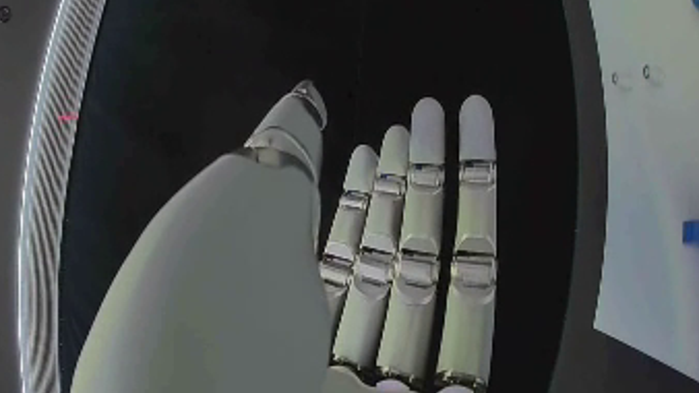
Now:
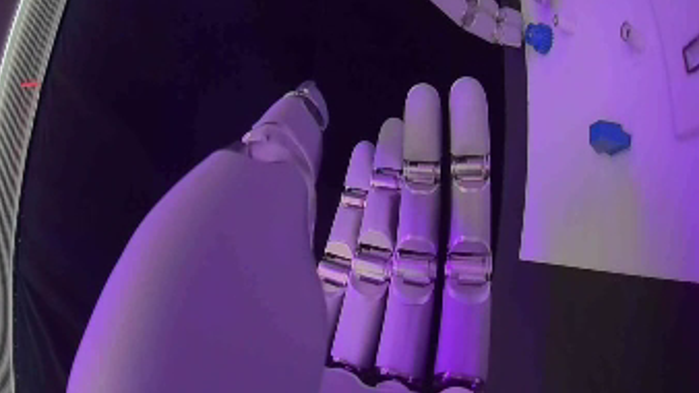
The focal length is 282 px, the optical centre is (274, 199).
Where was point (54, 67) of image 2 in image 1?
[90, 98]
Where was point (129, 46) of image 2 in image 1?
[163, 75]
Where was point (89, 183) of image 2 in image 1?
[131, 215]
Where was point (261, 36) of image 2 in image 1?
[301, 58]
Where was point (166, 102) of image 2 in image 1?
[205, 132]
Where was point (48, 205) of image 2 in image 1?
[91, 237]
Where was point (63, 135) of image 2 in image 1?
[102, 167]
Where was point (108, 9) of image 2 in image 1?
[140, 37]
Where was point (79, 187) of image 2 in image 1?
[121, 219]
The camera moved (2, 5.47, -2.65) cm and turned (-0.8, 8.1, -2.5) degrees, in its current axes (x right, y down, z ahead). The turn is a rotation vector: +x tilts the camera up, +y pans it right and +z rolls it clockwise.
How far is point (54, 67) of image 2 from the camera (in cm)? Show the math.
Same point in image 1: (90, 98)
Lens distortion: too large to triangulate
Depth by eye: about 102.5 cm
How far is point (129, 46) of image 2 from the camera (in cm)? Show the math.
Same point in image 1: (163, 75)
Lens distortion: too large to triangulate
Depth by eye: about 86.4 cm
